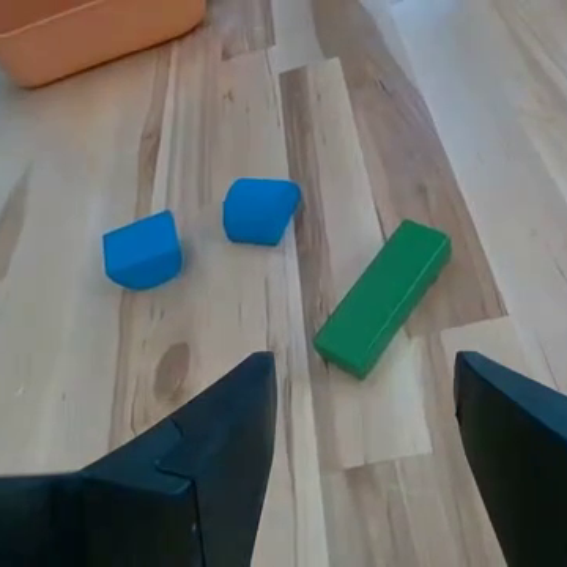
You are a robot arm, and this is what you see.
- Across, is the green bar bigger than 1.3 centimeters?
A. No
B. Yes
- B
- Planning a pinch grasp on the blue block: how wide is it?
A. 2.8 centimeters
B. 6.0 centimeters
C. 4.1 centimeters
- C
- Find which of the green bar and the blue block lies farther from the camera.
A. the green bar
B. the blue block
- B
- Judging from the image, how far is the green bar at (383, 296) from the blue block at (142, 251)?
A. 12.6 centimeters
B. 6.6 centimeters
- A
